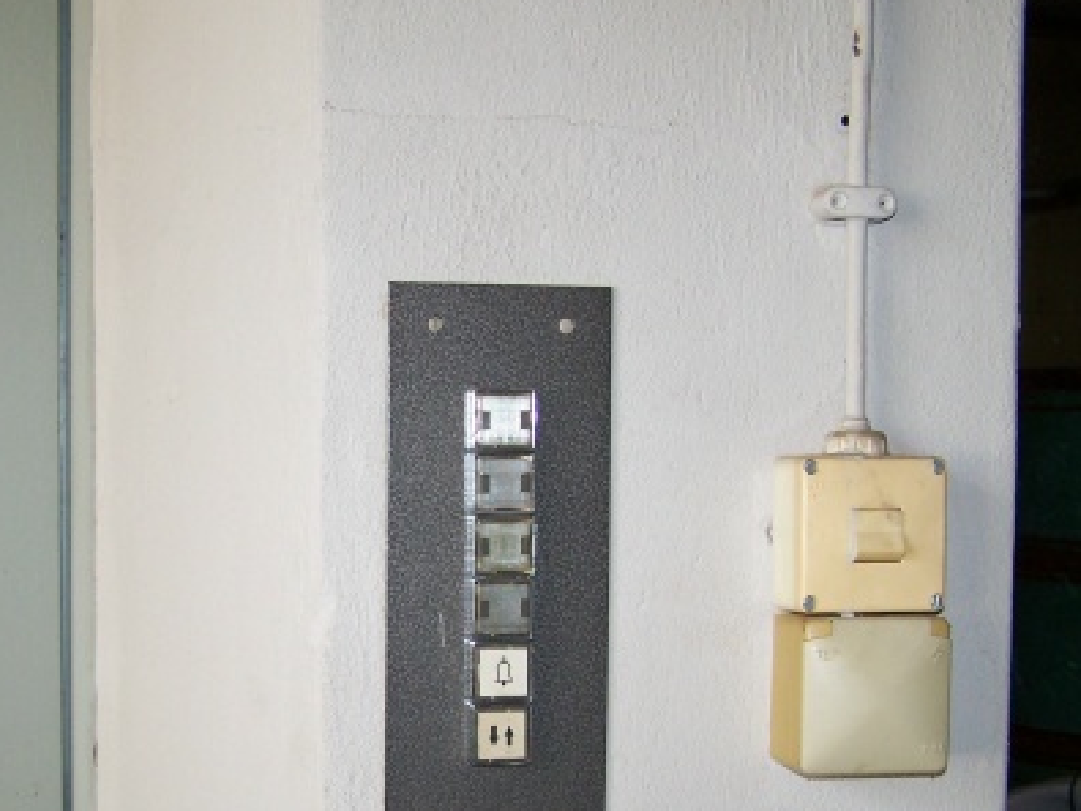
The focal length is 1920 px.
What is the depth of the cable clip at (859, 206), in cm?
82.9
